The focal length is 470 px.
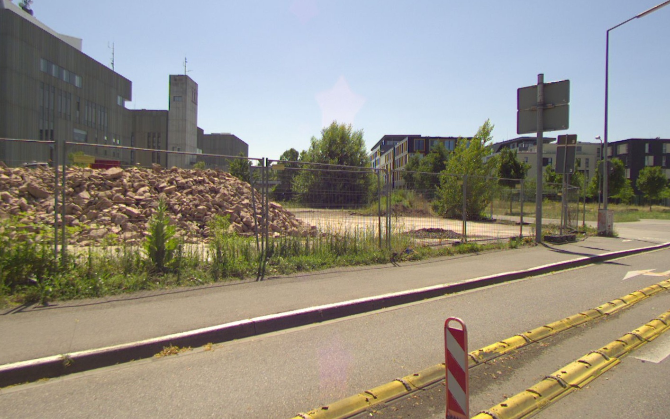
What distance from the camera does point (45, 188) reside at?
44.6 feet

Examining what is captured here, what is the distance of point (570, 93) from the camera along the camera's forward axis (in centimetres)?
1477

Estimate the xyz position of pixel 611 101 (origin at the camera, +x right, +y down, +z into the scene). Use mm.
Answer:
(11249, -4261, 20045)

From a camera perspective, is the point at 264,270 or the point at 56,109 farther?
the point at 56,109

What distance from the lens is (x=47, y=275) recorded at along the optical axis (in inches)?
238

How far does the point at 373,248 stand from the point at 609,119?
14857mm

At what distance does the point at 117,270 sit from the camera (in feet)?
22.0

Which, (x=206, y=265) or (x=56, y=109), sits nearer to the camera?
(x=206, y=265)

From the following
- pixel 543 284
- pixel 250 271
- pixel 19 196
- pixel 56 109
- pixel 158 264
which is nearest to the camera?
pixel 158 264

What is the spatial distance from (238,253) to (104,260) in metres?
2.43

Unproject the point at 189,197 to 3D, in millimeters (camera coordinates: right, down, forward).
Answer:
(-4561, -348, 14421)

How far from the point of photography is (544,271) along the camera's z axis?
1051cm

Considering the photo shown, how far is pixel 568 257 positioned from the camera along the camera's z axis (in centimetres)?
1198

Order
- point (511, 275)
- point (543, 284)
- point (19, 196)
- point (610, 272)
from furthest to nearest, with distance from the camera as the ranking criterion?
point (19, 196) → point (610, 272) → point (511, 275) → point (543, 284)

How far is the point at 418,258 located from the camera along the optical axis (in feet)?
36.5

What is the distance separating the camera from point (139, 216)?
43.6 ft

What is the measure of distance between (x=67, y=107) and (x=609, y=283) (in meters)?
79.8

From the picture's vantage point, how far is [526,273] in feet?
32.8

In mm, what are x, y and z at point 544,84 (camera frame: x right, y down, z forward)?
(6475, -3750, 15044)

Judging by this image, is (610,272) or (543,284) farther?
(610,272)

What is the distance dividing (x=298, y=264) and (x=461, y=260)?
172 inches

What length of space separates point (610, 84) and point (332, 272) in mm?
17269

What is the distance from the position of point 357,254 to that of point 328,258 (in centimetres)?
92
